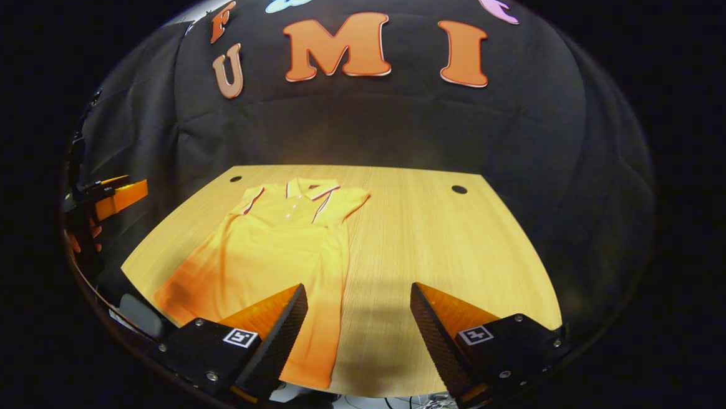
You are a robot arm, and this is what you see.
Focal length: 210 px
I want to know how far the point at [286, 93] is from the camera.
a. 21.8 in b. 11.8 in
a.

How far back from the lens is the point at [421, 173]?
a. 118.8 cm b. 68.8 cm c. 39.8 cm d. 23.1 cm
b.

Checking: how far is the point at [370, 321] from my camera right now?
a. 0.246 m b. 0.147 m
a.

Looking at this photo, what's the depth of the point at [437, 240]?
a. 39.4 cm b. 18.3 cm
a.

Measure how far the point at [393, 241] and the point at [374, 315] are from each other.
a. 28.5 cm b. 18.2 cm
b.

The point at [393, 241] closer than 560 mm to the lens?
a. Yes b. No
a.

